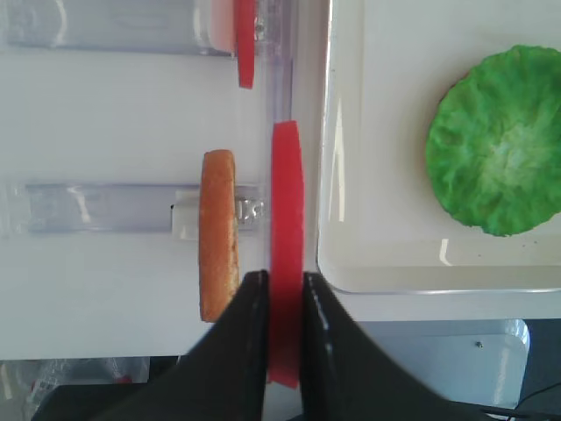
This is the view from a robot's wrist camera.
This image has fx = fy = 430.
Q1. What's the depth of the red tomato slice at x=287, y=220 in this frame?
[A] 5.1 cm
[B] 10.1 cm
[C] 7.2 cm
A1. [B] 10.1 cm

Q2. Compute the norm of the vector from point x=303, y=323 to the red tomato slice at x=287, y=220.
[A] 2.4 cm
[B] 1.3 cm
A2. [A] 2.4 cm

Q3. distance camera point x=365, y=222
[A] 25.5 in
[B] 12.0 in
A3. [B] 12.0 in

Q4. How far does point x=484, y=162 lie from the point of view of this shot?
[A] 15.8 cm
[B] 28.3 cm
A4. [B] 28.3 cm

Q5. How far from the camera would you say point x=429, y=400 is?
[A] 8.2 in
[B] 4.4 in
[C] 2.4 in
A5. [C] 2.4 in

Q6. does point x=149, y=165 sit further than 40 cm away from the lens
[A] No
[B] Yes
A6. [A] No

